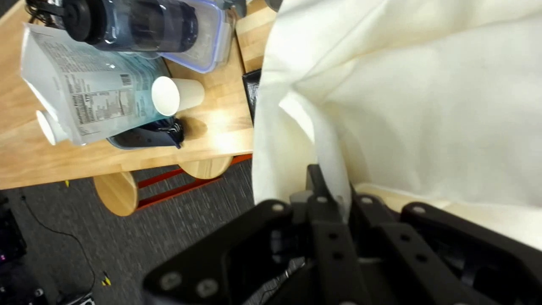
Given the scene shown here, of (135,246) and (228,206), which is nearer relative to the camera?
(228,206)

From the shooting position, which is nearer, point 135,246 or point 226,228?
point 226,228

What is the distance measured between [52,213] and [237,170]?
10.663ft

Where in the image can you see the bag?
[415, 106]

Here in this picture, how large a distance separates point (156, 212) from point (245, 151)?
97.44 inches

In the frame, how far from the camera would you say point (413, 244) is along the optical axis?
9.3 cm

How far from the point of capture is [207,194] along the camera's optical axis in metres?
2.47

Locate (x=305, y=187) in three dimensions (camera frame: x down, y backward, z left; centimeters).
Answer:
(2.1, -18.5, -2.0)

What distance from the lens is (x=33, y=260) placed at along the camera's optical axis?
4.76 m

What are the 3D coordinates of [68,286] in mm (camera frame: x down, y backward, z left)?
(1855, -4305, 2808)

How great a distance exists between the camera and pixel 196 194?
253.8 cm

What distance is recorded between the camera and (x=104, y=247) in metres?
3.54

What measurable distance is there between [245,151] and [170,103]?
0.617 ft

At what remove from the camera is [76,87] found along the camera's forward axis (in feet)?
1.78

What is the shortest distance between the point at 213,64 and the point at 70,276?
4801 millimetres

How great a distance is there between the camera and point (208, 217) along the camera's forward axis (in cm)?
252.1

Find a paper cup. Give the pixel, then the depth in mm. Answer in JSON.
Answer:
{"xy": [188, 94], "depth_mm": 669}

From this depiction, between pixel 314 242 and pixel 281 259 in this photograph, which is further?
pixel 281 259

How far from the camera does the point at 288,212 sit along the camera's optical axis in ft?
0.38
